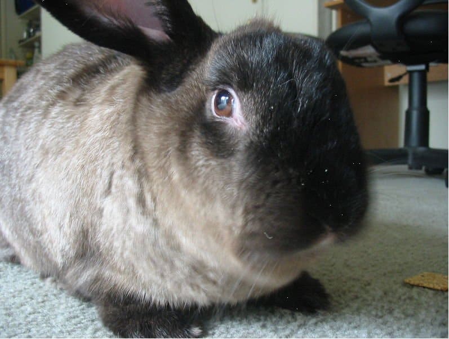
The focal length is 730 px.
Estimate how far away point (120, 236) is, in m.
0.76
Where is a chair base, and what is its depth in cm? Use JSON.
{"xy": [411, 158], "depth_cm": 180.3}
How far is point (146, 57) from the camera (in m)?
0.77
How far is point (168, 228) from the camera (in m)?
0.74
